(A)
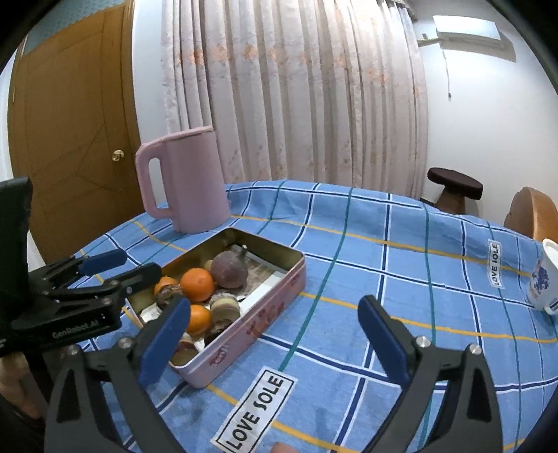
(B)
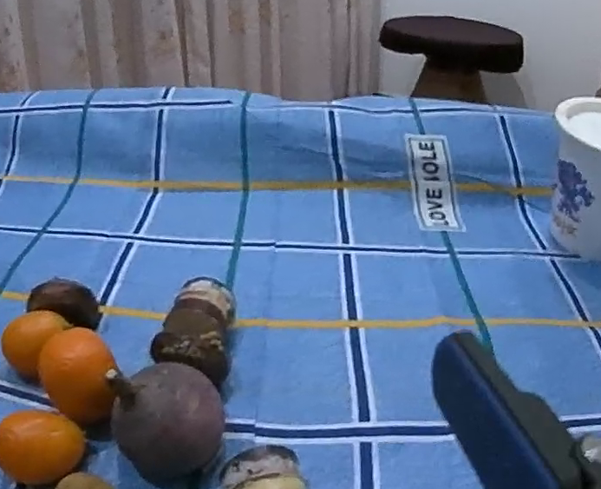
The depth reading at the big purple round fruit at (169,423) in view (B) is 20.1 centimetres.
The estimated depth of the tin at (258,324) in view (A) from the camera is 21.0 centimetres.
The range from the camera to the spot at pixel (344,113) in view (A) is 115.9 centimetres.
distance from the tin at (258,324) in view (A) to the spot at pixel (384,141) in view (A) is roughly 186.5 centimetres
